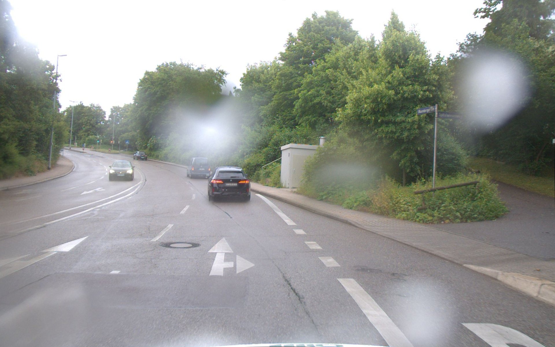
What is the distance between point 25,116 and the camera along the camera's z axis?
95.6 ft

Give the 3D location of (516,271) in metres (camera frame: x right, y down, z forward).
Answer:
(3.59, 1.47, 7.16)

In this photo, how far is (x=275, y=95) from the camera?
51814 mm

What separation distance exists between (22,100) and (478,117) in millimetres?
28036

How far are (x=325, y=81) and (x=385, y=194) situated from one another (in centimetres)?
2607

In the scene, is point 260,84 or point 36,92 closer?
point 36,92

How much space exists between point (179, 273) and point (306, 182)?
19252 millimetres

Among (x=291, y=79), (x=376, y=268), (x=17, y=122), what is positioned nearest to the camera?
(x=376, y=268)

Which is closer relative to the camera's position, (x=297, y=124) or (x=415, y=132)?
(x=415, y=132)

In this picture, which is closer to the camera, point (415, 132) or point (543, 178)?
point (415, 132)

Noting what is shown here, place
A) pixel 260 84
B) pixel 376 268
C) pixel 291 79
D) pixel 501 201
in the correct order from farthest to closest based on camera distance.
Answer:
pixel 260 84 → pixel 291 79 → pixel 501 201 → pixel 376 268

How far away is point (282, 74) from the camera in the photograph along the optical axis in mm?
45848

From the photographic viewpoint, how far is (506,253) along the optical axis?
934 cm

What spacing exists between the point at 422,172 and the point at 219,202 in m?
8.75

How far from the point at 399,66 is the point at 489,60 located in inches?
293

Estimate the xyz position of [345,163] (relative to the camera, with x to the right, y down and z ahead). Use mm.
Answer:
(3449, -353, 25500)

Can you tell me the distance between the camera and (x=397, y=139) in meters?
18.7

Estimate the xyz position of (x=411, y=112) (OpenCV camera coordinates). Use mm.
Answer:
(5092, -2175, 18358)

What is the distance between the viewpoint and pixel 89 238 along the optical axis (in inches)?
400

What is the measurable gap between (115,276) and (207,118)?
71005 millimetres

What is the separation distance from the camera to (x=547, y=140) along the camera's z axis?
2351cm

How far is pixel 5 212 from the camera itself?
50.1 feet

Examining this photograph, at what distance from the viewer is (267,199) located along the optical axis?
2182 cm
